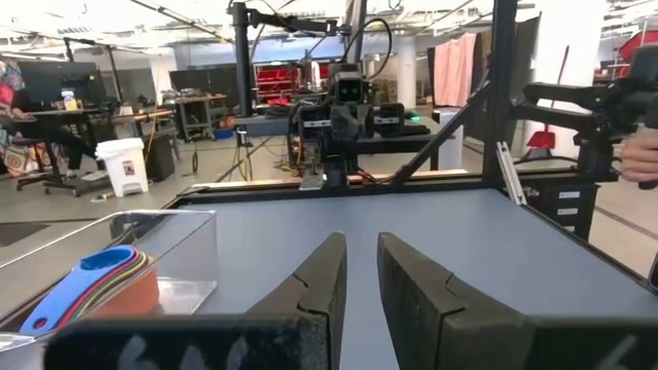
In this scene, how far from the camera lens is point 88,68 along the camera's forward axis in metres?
4.118

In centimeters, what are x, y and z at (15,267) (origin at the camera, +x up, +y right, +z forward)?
(-8.3, -32.7, 34.2)

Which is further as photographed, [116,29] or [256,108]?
[116,29]

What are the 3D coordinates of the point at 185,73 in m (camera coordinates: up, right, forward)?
(1.742, -2.228, 5.037)

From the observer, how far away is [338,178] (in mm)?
765

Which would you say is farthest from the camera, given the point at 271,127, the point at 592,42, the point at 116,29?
the point at 116,29

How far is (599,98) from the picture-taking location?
26.50 inches

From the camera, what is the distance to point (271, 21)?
47.19 inches

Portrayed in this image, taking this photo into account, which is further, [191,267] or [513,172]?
[513,172]

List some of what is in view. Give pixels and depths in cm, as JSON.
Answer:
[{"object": "fanned coloured handles", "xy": [88, 283], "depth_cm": 32.6}]

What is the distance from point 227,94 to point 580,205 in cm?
526.6

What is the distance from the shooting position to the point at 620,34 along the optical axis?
12.189ft

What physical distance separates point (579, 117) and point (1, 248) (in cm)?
388.1

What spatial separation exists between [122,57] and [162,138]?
1.587m

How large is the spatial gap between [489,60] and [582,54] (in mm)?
3897

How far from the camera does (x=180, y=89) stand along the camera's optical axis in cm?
509.2

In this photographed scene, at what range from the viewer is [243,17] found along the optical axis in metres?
1.143

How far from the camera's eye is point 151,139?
411.7 cm
